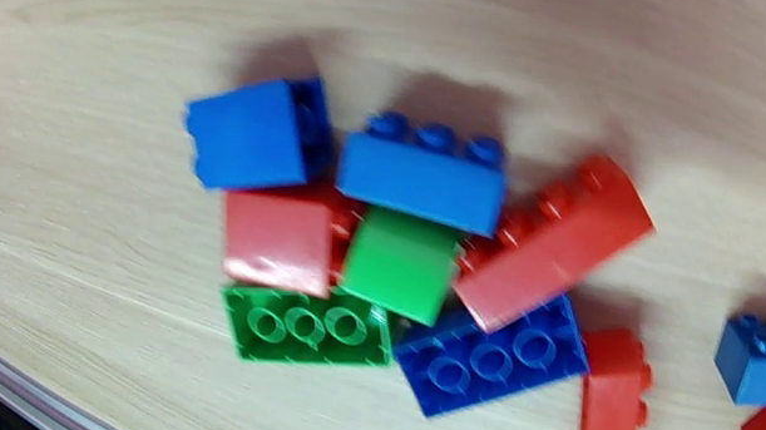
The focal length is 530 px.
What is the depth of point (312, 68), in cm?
18.2
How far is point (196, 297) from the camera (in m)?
0.233
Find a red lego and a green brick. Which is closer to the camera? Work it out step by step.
Red lego: at (584, 218), depth ≈ 13.7 cm
Green brick: at (399, 261), depth ≈ 16.4 cm
Comparison: 13.7 < 16.4
Closer: red lego
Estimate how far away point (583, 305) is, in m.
0.175
